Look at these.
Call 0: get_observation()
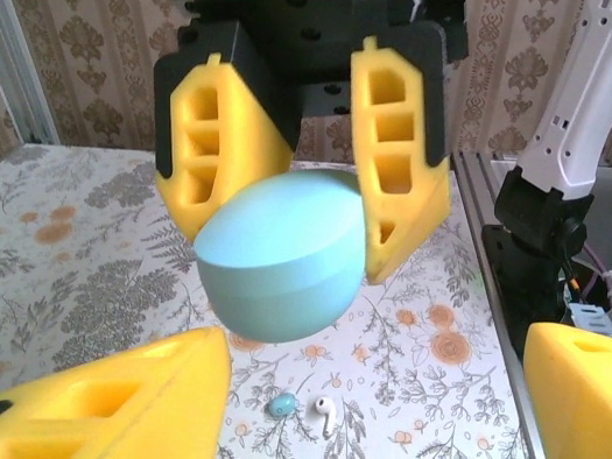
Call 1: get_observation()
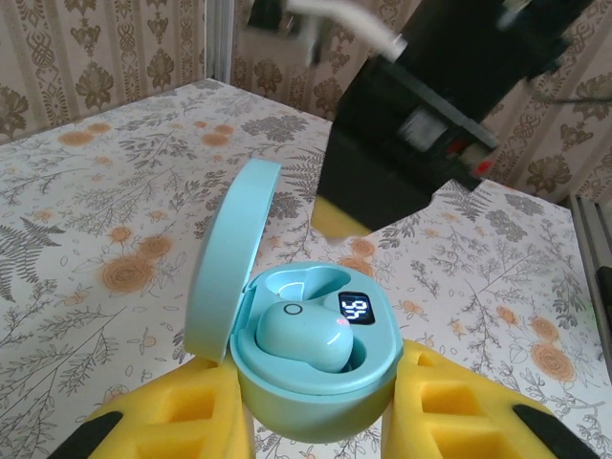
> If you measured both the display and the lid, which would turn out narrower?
display
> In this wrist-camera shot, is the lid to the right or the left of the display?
left
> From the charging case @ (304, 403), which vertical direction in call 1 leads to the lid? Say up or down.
up
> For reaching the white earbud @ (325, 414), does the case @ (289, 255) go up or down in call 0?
down
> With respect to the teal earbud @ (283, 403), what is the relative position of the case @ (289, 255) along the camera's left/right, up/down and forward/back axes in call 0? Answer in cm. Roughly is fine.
right by 6, then up by 17, then back by 29
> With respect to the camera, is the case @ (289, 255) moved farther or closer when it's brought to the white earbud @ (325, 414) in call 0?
farther
